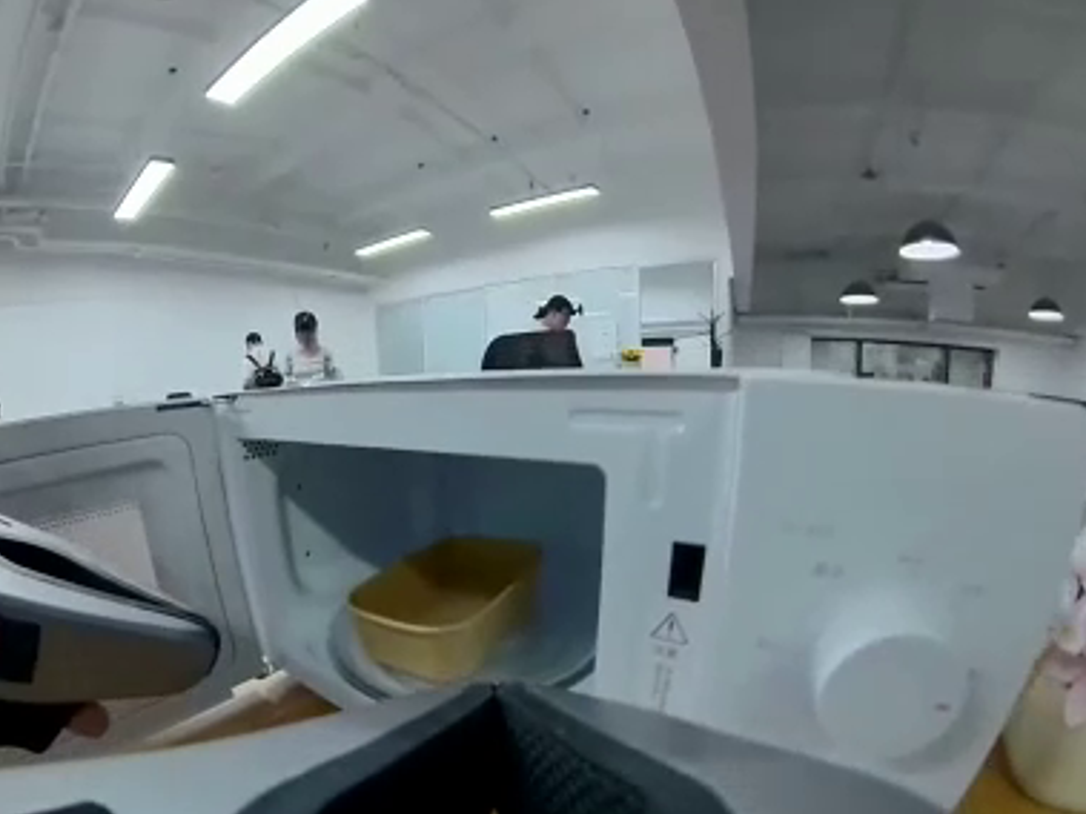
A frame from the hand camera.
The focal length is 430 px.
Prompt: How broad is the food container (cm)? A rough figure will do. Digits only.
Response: 15

